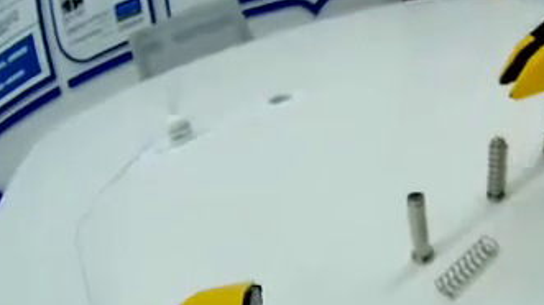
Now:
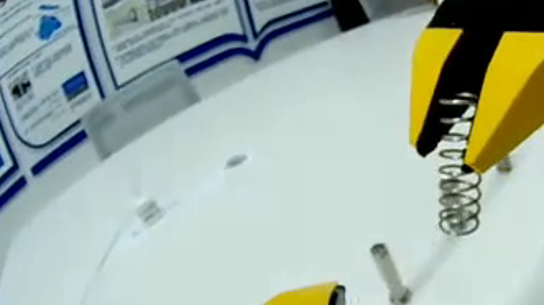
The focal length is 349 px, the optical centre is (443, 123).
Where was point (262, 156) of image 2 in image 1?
[306, 100]
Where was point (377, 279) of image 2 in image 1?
[407, 229]
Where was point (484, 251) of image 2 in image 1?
[522, 226]
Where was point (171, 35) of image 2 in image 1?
out of view
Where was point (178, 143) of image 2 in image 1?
[223, 75]
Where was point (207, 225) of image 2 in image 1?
[238, 153]
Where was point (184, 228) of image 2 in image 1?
[214, 153]
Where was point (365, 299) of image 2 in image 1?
[386, 250]
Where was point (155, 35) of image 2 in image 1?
out of view
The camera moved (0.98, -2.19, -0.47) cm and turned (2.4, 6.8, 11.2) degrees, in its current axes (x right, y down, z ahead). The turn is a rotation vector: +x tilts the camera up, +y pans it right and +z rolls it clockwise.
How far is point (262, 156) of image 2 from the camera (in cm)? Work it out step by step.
Match in image 1: (306, 100)
Lens distortion: too large to triangulate
Estimated depth ≈ 48.7 cm
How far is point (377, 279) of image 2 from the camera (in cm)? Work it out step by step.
Match in image 1: (407, 229)
Lens distortion: too large to triangulate
Estimated depth ≈ 25.9 cm
